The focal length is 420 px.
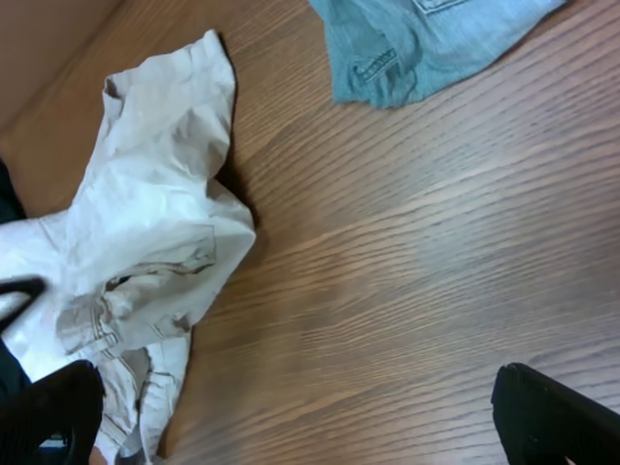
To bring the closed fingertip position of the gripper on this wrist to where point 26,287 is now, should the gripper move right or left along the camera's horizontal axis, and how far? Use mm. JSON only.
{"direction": "left", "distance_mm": 200}

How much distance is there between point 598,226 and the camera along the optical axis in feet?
1.073

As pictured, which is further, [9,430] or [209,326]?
[209,326]

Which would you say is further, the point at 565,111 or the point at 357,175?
the point at 357,175

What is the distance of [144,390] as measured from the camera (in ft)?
1.841

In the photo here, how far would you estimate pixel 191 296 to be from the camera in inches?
17.65

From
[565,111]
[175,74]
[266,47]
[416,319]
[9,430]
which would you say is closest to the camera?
[9,430]

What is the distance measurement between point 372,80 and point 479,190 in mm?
132

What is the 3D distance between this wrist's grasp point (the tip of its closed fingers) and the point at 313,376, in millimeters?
390

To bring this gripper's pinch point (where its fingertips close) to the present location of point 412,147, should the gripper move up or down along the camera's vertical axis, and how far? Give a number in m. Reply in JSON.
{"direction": "up", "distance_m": 0.112}

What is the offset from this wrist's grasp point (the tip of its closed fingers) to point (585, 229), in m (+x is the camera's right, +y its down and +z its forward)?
(0.218, -0.037, 0.236)

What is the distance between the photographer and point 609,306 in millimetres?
329

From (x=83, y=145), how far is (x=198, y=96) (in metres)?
0.233

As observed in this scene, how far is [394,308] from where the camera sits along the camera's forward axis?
411 mm

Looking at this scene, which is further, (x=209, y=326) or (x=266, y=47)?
(x=209, y=326)

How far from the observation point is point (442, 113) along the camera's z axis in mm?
369

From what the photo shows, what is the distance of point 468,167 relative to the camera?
365 millimetres

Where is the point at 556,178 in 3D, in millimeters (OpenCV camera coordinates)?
(195, -43, 336)

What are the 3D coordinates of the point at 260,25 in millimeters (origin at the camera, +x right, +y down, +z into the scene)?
(-53, -221, 442)

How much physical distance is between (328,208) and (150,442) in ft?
1.394

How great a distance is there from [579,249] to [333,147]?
229mm

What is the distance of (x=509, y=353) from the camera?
0.367 metres

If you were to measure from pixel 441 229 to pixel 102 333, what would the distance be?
1.106 feet

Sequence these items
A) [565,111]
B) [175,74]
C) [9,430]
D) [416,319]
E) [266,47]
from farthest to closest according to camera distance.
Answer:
[175,74]
[266,47]
[416,319]
[565,111]
[9,430]

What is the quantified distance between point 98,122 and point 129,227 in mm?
185

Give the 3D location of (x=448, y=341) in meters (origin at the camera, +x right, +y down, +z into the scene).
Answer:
(0.128, 0.101, 0.390)

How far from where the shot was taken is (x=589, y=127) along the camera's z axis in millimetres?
322
